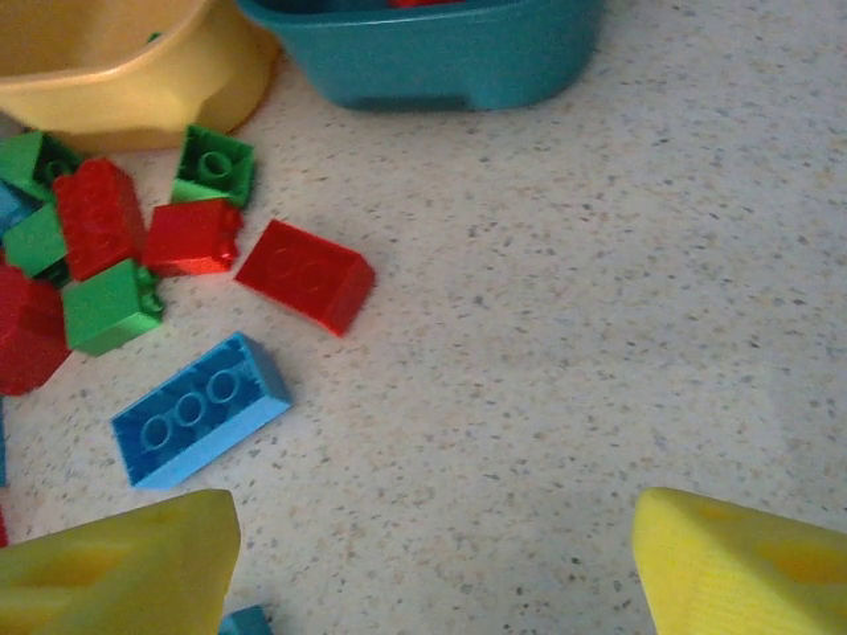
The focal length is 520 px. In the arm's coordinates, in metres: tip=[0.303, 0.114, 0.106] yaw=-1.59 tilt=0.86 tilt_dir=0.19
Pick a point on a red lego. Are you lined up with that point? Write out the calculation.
Red lego: at (306, 274)
Where the gripper would land if lowered straight down: (497, 521)
Error right in the image ≈ -0.069 m
Error up in the image ≈ 0.094 m
Image right, in the arm's axes = (cos(yaw), sin(yaw)) = (cos(-1.59), sin(-1.59)) = (-0.019, -1.000)
Image up, in the arm's axes = (-sin(yaw), cos(yaw)) = (1.000, -0.019)
Move = error right × image right + error up × image up = -0.069 × (-0.019, -1.000) + 0.094 × (1.000, -0.019) = (0.095, 0.067) m
Target = tip + move = (0.303, 0.114) + (0.095, 0.067) = (0.398, 0.181) m
Distance to move = √(0.095² + 0.067²) = 0.116 m
Lined up (within 0.02 m)? 0.116 ≥ 0.02, so no
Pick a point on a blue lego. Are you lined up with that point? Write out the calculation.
Blue lego: at (199, 408)
Where the gripper would land if lowered straight down: (497, 521)
Error right in the image ≈ -0.115 m
Error up in the image ≈ 0.043 m
Image right, in the arm's axes = (cos(yaw), sin(yaw)) = (cos(-1.59), sin(-1.59)) = (-0.019, -1.000)
Image up, in the arm's axes = (-sin(yaw), cos(yaw)) = (1.000, -0.019)
Move = error right × image right + error up × image up = -0.115 × (-0.019, -1.000) + 0.043 × (1.000, -0.019) = (0.045, 0.114) m
Target = tip + move = (0.303, 0.114) + (0.045, 0.114) = (0.348, 0.228) m
Distance to move = √(0.045² + 0.114²) = 0.123 m
Lined up (within 0.02 m)? 0.123 ≥ 0.02, so no
